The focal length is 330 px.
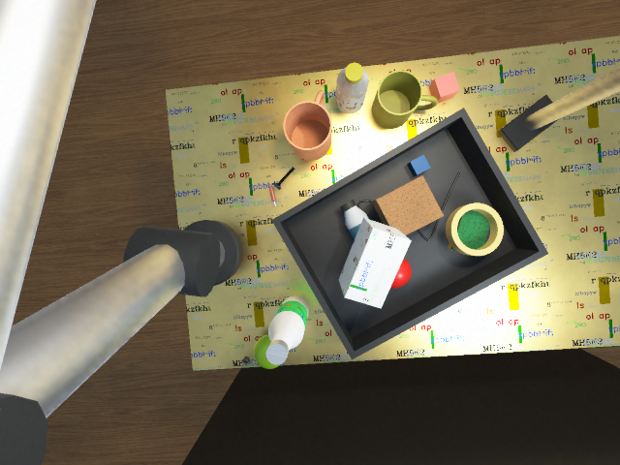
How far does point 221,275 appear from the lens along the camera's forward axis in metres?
0.662

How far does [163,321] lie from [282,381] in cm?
74.0

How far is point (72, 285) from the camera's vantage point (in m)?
1.465

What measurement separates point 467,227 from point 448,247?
0.181 ft

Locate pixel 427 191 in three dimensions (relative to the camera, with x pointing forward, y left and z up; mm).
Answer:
(594, -213, 75)

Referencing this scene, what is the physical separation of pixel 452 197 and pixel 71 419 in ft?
6.057

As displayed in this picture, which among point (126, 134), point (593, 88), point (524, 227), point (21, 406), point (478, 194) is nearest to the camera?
point (21, 406)

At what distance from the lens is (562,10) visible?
4.259 feet

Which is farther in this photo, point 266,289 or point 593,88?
point 266,289

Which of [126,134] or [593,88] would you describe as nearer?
[593,88]

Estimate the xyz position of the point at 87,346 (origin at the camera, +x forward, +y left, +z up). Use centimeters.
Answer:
(29.9, 20.3, -10.4)

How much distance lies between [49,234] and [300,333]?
148.2cm

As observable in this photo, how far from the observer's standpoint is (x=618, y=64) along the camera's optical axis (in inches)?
24.97

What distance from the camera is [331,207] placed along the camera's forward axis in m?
0.675

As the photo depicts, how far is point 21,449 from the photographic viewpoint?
0.219 metres

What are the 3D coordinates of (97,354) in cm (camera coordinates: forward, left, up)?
(30.9, 20.0, -11.5)

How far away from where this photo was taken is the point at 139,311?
14.73 inches

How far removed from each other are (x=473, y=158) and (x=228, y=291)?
558 mm

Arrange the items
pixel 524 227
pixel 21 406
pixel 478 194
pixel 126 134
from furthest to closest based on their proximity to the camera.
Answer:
pixel 126 134 → pixel 478 194 → pixel 524 227 → pixel 21 406

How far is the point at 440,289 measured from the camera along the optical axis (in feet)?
2.185

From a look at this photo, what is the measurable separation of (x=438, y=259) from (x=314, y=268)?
253mm

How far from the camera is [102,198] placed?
144.4 cm
